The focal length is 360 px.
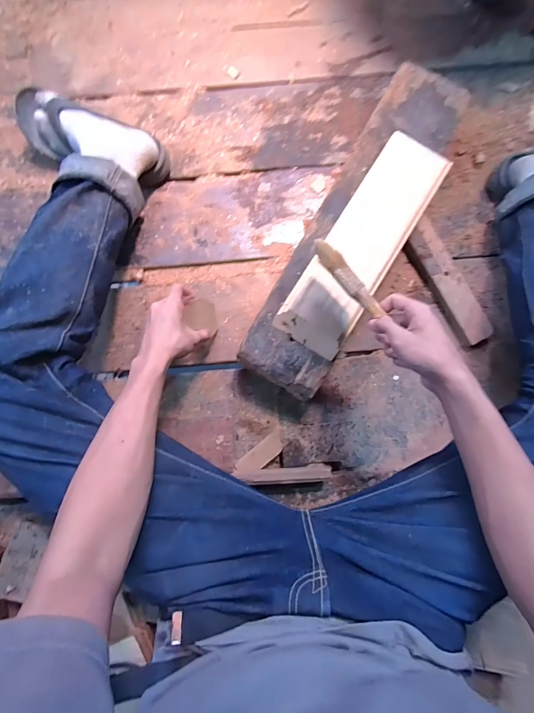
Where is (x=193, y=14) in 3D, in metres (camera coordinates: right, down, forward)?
(-0.148, -0.685, 0.727)

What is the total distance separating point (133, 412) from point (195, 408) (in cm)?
20.4

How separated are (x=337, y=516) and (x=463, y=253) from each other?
21.04 inches

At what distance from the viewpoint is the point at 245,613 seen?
36.0cm

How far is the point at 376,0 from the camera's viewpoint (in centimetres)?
75.4

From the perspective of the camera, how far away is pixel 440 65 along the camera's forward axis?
29.19 inches

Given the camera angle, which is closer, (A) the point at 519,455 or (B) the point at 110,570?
(B) the point at 110,570

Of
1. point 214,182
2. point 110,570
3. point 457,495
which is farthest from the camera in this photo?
point 214,182

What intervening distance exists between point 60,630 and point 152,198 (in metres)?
0.64

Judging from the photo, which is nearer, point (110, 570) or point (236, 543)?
point (110, 570)

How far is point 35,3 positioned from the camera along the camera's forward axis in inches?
28.72

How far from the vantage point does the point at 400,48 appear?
2.423 feet

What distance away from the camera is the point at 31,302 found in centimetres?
46.8

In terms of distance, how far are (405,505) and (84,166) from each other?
64.1cm

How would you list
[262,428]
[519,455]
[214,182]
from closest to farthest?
[519,455] < [262,428] < [214,182]

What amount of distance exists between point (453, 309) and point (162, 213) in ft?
1.80

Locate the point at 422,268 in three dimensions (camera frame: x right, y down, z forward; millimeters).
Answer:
(278, -158, 649)

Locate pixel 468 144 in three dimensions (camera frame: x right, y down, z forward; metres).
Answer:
(0.395, -0.414, 0.709)

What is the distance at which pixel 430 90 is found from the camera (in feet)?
2.04

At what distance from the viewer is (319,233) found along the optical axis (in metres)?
0.57

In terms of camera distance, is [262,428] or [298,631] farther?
[262,428]

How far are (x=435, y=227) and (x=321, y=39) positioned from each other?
0.46 m

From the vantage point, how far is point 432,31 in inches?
29.35
